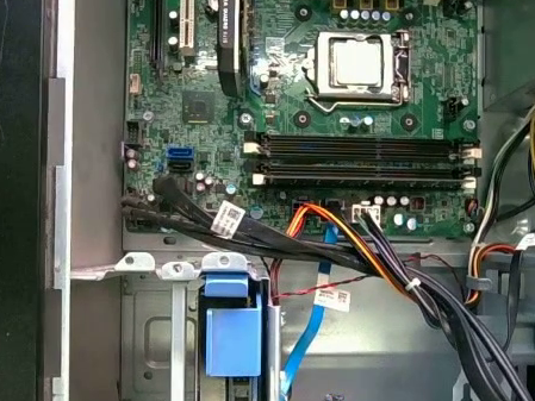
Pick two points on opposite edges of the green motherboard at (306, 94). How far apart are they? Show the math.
True size ≈ 24.2 cm
Endpoints: (128, 94), (476, 94)
Apparent size = 476 - 128 = 348 px
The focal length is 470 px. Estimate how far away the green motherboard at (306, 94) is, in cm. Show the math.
Distance from the camera = focal length * true size / apparent size = 470 * 24.2 / 348 = 32.7 cm
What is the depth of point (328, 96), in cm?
32.3
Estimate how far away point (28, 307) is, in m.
0.162
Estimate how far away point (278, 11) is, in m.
0.327
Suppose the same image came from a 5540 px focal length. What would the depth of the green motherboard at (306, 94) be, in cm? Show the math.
Distance from the camera = focal length * true size / apparent size = 5540 * 24.2 / 348 = 385.3 cm
